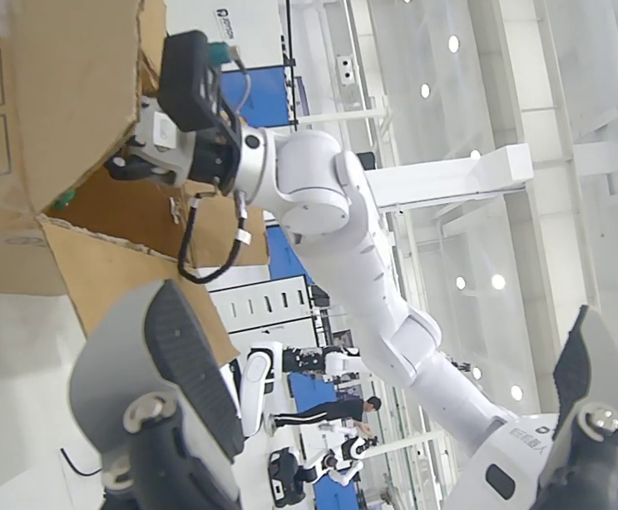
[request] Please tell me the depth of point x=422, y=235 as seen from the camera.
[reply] Close to 685.3 cm.
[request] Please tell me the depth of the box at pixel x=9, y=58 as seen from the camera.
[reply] Close to 23.6 cm.
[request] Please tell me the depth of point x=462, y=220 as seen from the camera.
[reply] Close to 632.6 cm.
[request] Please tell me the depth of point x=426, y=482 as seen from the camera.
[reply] Close to 601.1 cm.
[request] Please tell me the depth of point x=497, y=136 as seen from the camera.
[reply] Close to 536.2 cm.
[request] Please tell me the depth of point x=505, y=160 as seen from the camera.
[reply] Close to 505.3 cm.
